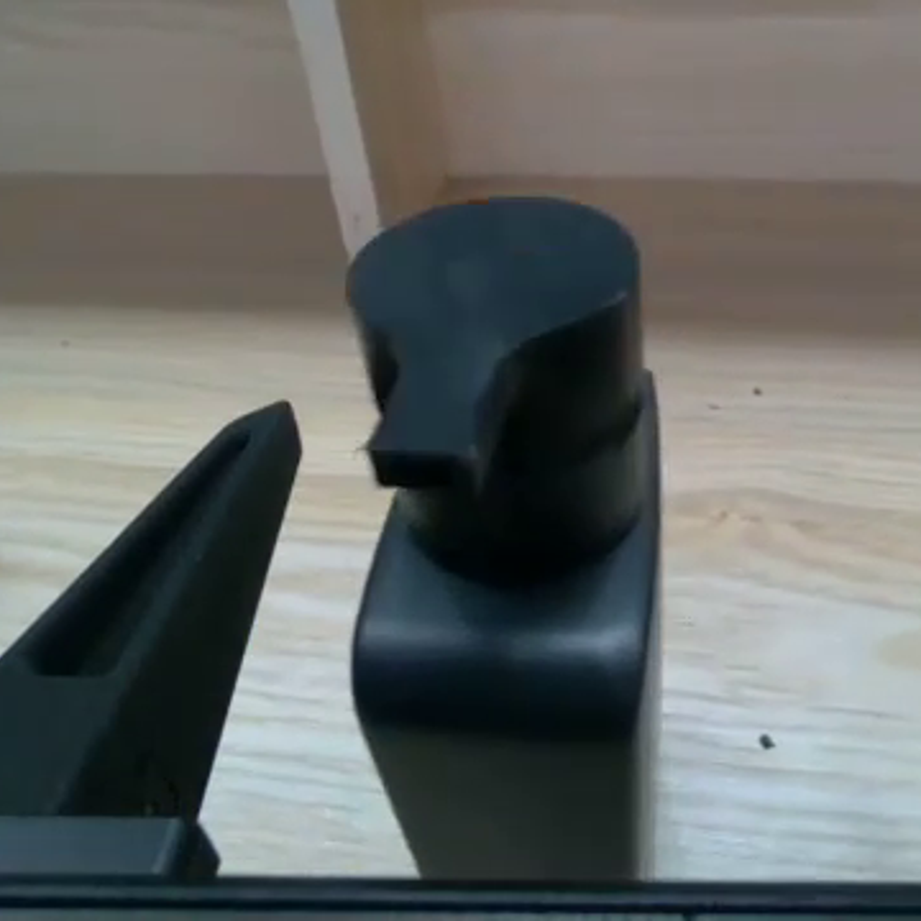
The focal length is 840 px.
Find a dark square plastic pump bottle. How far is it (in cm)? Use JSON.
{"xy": [507, 692], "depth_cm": 9.5}
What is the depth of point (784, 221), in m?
0.374
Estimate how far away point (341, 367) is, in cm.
32.8
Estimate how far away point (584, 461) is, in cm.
9.3
